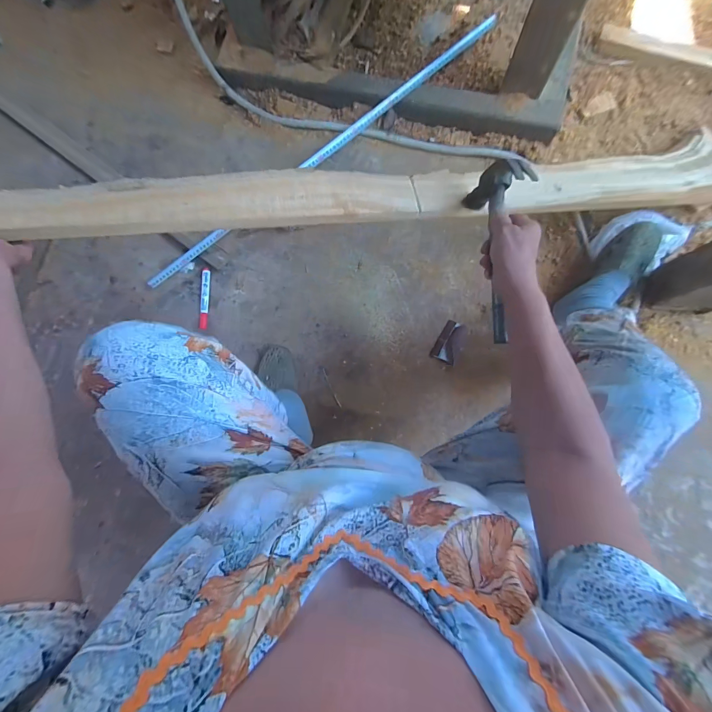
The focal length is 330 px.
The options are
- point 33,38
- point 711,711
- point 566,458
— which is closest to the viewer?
point 711,711

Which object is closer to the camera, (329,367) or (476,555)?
(476,555)

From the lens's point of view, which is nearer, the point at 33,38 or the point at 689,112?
the point at 689,112

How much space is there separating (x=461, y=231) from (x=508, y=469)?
58.1cm

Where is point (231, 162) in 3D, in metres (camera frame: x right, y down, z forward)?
(-0.326, -0.508, 0.866)

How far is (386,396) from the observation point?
2.398ft

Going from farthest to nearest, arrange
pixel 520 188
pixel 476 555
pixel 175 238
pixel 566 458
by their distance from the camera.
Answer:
pixel 175 238 → pixel 520 188 → pixel 566 458 → pixel 476 555

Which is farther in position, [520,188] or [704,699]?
[520,188]

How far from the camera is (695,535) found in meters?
0.668

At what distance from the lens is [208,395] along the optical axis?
1.225 feet

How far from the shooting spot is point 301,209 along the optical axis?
0.436 metres

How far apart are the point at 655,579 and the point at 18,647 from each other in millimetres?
337

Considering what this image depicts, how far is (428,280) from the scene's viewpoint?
30.03 inches

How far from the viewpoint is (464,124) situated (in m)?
0.788

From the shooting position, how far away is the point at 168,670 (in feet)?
0.514

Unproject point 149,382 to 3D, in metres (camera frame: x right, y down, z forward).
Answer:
(-0.214, 0.027, 0.340)

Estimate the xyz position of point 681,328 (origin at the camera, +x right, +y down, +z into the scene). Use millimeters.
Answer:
(702, -60, 711)

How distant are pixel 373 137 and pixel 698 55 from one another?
79.4 cm

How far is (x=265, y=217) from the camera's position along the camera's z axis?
0.423 metres

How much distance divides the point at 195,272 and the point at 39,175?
549 millimetres

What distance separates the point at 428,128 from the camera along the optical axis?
0.806 meters

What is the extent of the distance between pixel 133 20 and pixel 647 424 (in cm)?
153.0

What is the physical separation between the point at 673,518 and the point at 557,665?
775 millimetres
